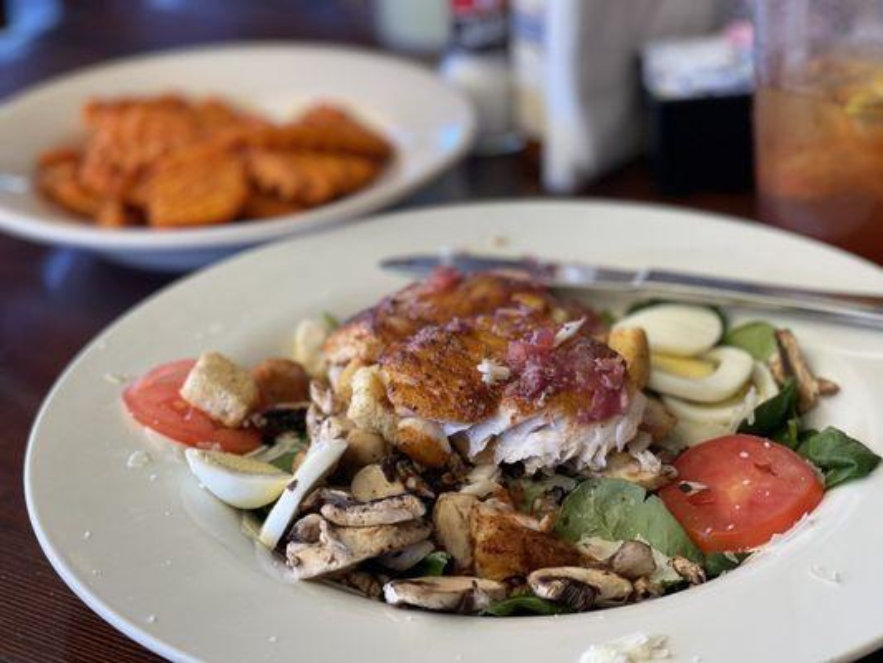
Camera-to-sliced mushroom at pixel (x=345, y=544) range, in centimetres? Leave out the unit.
61.1
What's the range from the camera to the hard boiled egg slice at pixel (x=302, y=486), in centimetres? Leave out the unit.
63.3
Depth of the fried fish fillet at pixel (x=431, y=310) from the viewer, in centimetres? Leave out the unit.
71.1
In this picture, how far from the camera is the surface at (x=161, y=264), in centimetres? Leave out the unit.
87.4
